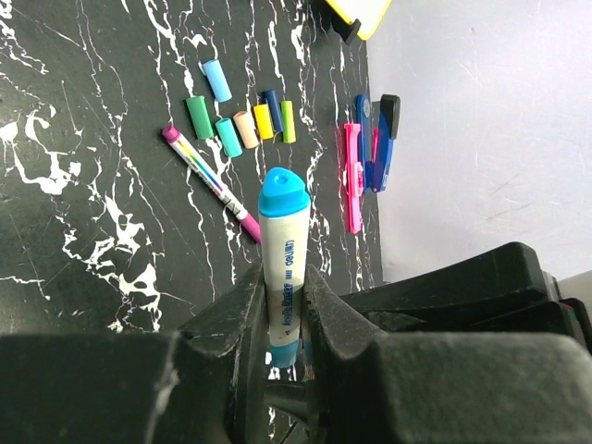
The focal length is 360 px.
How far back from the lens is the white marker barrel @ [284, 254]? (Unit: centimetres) Approximately 10.4 centimeters.
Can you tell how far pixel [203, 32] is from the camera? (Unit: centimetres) It's roughly 27.5 centimeters from the lens.
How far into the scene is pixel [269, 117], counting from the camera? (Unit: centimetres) The depth is 33.5 centimeters.
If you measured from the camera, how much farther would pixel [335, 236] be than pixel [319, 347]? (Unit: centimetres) Looks like 43.3 centimeters.
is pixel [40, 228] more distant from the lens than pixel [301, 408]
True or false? true
